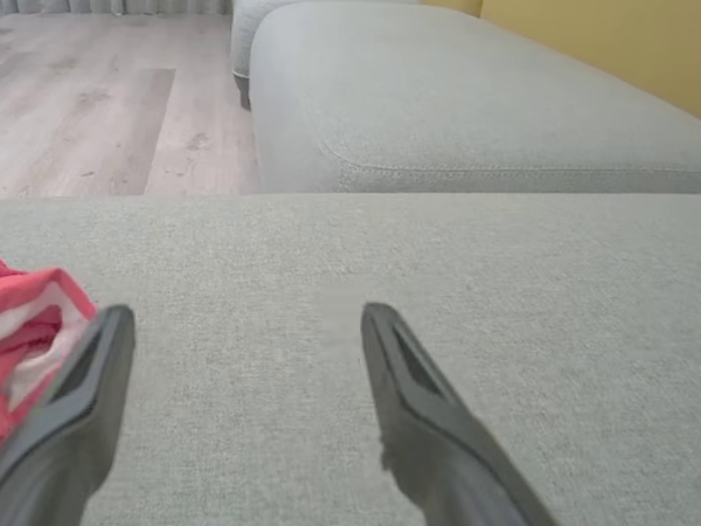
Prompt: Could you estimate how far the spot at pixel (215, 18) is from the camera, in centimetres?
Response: Its depth is about 327 centimetres.

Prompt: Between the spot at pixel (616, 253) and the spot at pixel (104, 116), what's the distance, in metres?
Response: 1.64 metres

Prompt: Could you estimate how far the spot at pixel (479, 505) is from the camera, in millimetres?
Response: 69 millimetres.

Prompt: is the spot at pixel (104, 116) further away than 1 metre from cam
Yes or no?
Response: yes

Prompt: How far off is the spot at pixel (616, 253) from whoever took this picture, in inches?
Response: About 16 inches.

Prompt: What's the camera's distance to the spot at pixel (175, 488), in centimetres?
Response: Approximately 21 centimetres.

